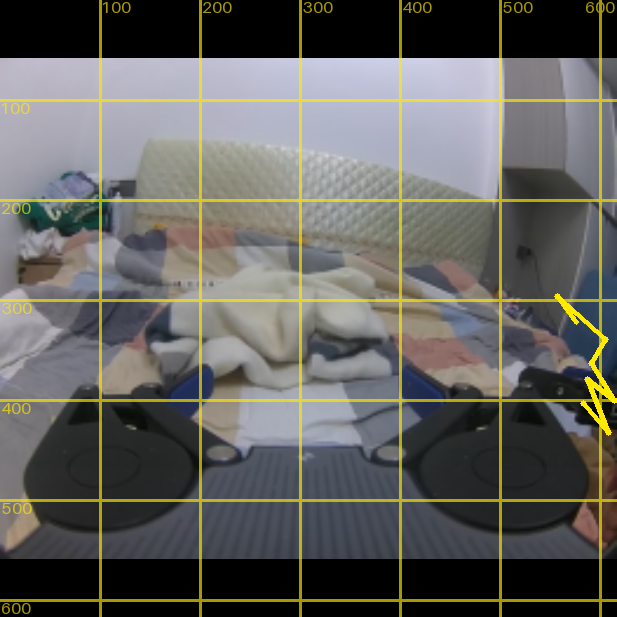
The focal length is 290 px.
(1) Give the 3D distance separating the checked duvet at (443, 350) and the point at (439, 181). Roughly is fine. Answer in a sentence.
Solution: The distance separating the checked duvet at (443, 350) and the point at (439, 181) is roughly 108cm.
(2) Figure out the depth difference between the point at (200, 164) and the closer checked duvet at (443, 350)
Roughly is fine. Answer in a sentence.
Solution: The depth of the point at (200, 164) exceeds that of the checked duvet at (443, 350) by 43cm.
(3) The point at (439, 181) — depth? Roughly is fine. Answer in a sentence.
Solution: The depth at the point at (439, 181) is 133cm.
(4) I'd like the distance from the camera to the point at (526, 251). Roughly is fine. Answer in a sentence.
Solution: The point at (526, 251) lies at roughly 142cm from the camera.
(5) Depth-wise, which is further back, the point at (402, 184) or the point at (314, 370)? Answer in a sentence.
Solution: Comparing how far the point at (402, 184) and the point at (314, 370) are from the camera, the farther is the point at (402, 184).
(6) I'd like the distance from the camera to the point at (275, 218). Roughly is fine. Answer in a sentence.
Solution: The depth at the point at (275, 218) is 119cm.
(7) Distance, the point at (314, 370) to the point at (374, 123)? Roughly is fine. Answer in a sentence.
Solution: The distance of the point at (314, 370) from the point at (374, 123) is about 127cm.
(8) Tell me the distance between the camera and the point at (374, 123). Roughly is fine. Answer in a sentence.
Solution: Along the camera's viewing axis, the point at (374, 123) is 120cm out.
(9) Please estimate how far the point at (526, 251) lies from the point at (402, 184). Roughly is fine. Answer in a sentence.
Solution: Measured point to point, the point at (526, 251) and the point at (402, 184) are 100cm apart.
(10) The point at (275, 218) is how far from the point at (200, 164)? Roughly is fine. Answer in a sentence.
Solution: Measured point to point, the point at (200, 164) and the point at (275, 218) are 41cm apart.
